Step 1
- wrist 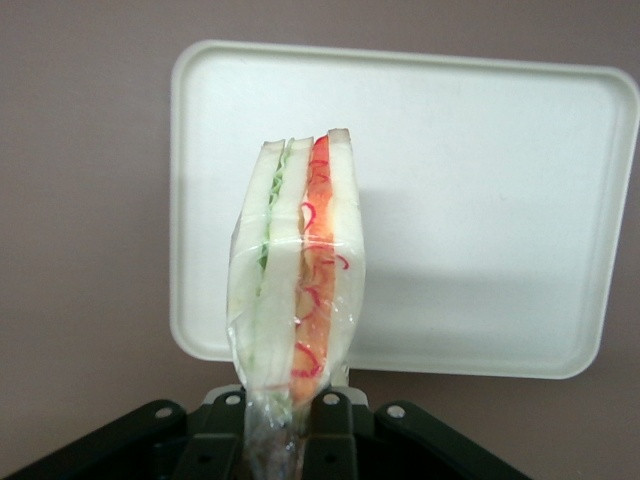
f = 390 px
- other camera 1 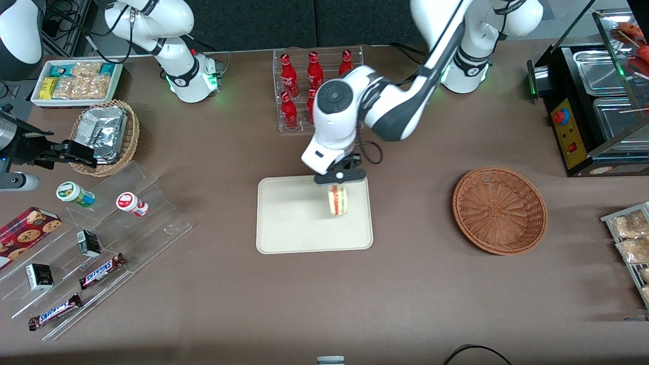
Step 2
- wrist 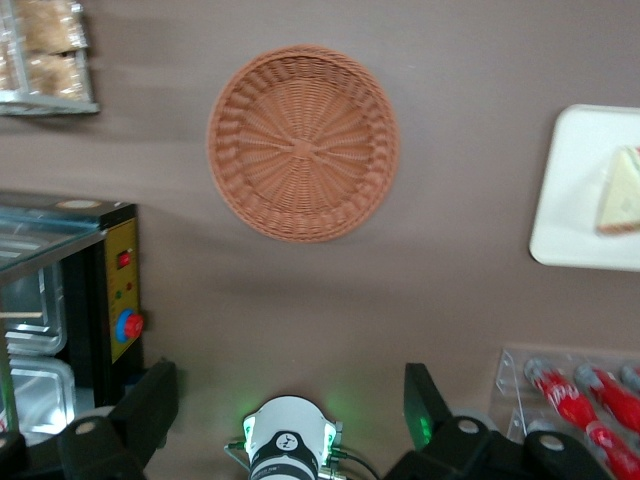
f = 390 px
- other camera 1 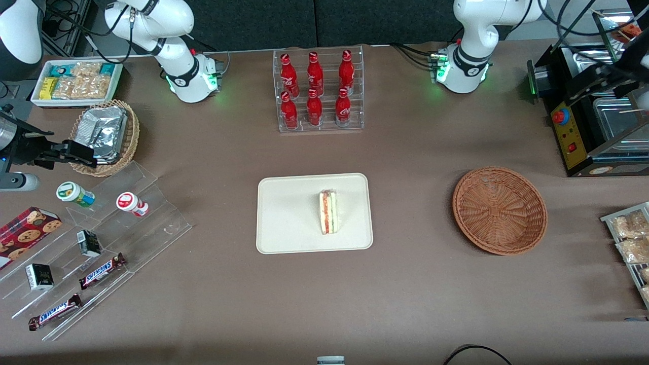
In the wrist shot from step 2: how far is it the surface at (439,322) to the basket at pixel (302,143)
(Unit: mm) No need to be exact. 413
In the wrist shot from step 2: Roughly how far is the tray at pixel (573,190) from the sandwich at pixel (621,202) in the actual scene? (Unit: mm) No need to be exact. 85
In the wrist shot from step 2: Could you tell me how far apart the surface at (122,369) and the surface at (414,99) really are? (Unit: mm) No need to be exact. 687
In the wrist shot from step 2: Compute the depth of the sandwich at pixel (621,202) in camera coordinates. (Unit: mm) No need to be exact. 654
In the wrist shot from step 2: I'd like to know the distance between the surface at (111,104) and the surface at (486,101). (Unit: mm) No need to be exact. 612
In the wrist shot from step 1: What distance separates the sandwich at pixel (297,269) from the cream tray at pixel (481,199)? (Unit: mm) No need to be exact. 248
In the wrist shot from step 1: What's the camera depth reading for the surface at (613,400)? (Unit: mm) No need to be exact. 358
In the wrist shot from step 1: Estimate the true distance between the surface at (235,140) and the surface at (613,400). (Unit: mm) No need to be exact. 415
